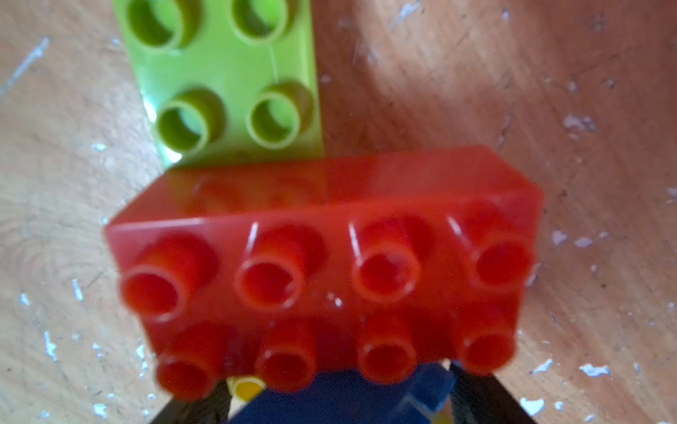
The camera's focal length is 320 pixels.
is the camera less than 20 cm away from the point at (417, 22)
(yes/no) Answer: Yes.
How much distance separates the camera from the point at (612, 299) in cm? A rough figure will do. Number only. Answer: 11
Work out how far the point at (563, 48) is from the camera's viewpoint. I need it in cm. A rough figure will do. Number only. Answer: 7
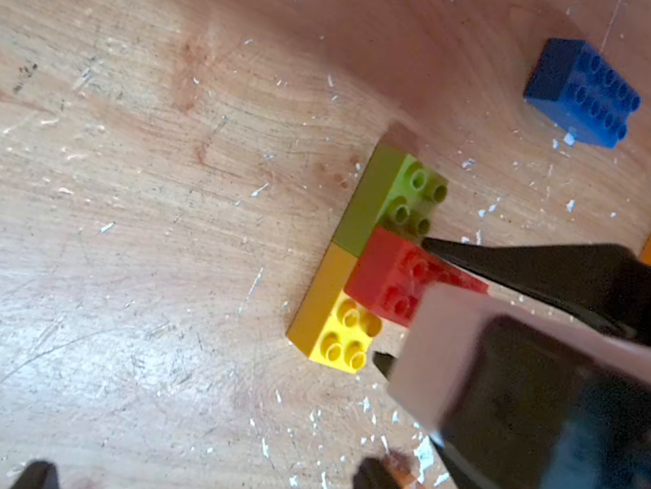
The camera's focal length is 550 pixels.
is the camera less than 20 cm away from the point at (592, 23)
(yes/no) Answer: No.
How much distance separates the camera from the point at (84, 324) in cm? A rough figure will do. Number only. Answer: 20
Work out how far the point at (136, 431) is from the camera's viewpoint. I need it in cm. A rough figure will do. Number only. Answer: 23
